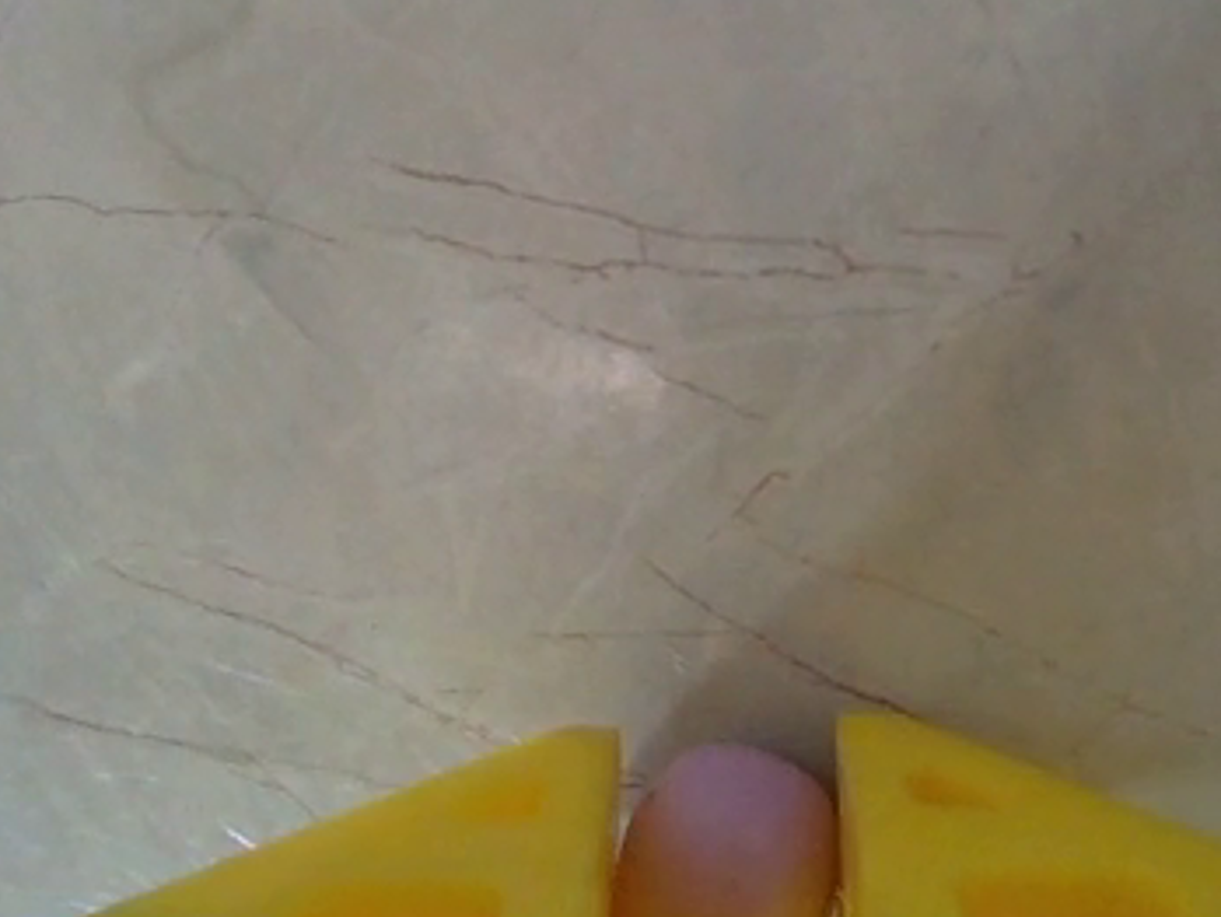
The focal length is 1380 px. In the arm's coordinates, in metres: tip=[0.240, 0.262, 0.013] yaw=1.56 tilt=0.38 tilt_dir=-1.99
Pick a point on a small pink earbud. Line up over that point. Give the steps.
Small pink earbud: at (725, 901)
Spot straight below the gripper: (722, 793)
Offset right in the image ≈ 0.003 m
Offset up in the image ≈ 0.000 m
Image right, in the arm's axes = (cos(yaw), sin(yaw)) = (cos(1.56), sin(1.56)) = (0.011, 1.000)
Image up, in the arm's axes = (-sin(yaw), cos(yaw)) = (-1.000, 0.011)
Move = offset right × image right + offset up × image up = 0.003 × (0.011, 1.000) + 0.000 × (-1.000, 0.011) = (0.000, 0.003) m
Target = tip + move = (0.240, 0.262) + (0.000, 0.003) = (0.240, 0.265) m
Length of the move = √(0.000² + 0.003²) = 0.003 m
Already lined up (within 0.02 m)? 0.003 < 0.02, so yes
